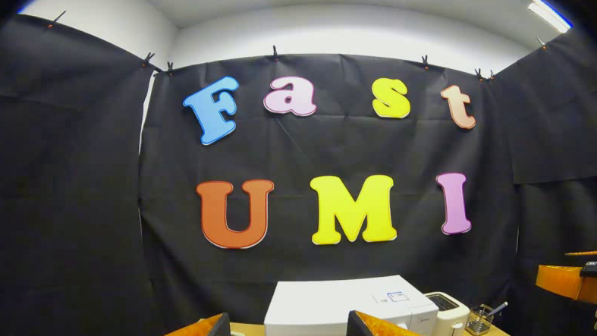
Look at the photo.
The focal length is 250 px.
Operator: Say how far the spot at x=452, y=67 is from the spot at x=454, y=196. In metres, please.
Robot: 0.882
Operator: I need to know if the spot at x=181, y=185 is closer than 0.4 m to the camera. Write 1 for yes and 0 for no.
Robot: 0
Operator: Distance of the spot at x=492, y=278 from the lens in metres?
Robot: 0.729
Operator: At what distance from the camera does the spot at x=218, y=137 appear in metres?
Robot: 0.927
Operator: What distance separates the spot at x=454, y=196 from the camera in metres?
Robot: 0.870
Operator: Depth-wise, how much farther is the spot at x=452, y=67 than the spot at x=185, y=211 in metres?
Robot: 0.259
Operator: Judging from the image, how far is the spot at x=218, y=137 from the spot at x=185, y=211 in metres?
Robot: 0.350
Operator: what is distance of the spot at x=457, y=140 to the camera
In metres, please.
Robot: 0.946
